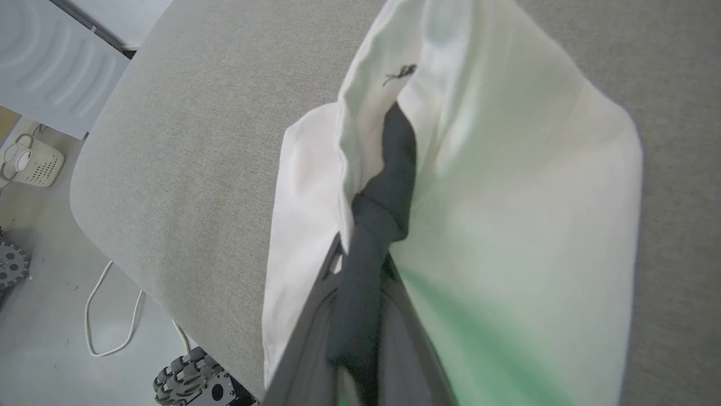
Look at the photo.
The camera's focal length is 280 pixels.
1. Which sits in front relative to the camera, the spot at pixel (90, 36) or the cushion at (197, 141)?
cushion at (197, 141)
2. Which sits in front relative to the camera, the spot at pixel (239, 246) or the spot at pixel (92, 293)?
spot at pixel (239, 246)
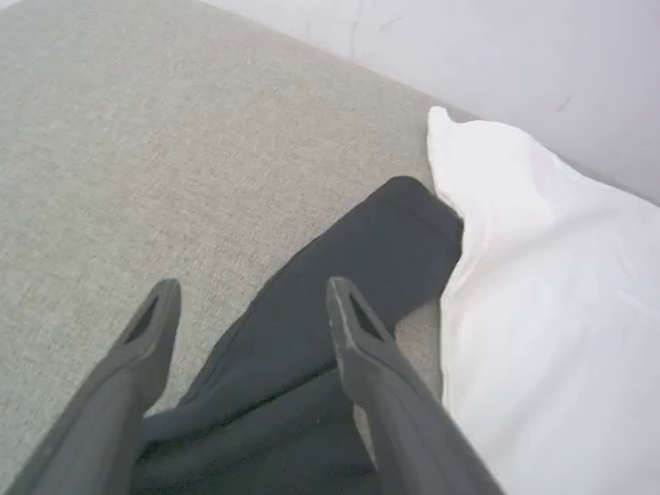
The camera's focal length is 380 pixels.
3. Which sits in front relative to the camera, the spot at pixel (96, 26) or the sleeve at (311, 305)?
sleeve at (311, 305)
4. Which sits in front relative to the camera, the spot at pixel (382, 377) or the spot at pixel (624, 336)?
spot at pixel (382, 377)
